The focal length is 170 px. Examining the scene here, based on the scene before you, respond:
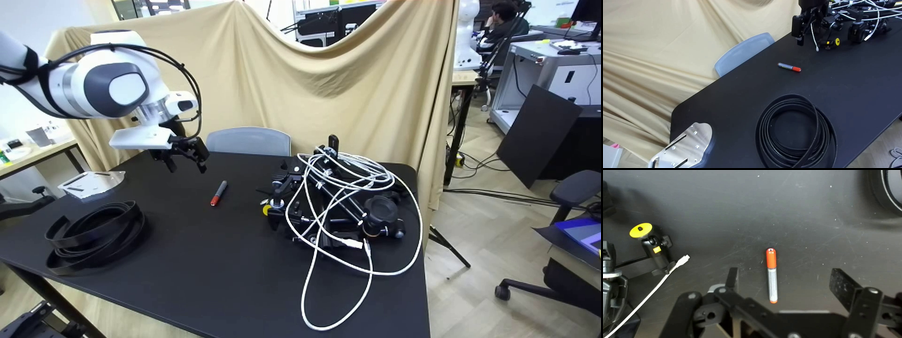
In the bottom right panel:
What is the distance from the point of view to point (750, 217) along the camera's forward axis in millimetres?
304

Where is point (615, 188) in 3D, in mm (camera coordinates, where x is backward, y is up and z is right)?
(-275, 106, -220)

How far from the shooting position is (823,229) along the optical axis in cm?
32.0

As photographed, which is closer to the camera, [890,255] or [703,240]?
[703,240]

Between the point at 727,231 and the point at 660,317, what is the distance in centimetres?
28.1

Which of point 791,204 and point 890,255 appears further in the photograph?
point 890,255

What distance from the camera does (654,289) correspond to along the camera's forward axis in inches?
14.41

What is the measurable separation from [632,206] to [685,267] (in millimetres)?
140

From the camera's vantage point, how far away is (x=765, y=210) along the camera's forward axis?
0.982 feet

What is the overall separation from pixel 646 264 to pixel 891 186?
1.420 ft

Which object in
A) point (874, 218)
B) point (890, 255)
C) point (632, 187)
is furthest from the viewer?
point (890, 255)

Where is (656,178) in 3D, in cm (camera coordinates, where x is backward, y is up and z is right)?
(-27.0, 12.0, -15.3)

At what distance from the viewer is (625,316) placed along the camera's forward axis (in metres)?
0.395

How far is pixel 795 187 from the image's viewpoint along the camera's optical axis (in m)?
0.283

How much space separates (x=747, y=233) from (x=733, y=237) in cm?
2.9

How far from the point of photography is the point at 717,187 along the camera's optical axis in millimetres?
278

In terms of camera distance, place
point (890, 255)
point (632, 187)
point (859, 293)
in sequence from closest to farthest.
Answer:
point (859, 293), point (632, 187), point (890, 255)

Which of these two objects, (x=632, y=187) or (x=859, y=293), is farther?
(x=632, y=187)

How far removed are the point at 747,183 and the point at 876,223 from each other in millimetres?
248

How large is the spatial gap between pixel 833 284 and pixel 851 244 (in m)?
0.222

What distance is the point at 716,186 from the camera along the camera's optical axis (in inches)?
10.96

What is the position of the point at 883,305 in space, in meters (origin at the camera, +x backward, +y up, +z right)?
(-0.107, -0.032, 0.081)

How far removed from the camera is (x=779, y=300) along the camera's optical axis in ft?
1.315
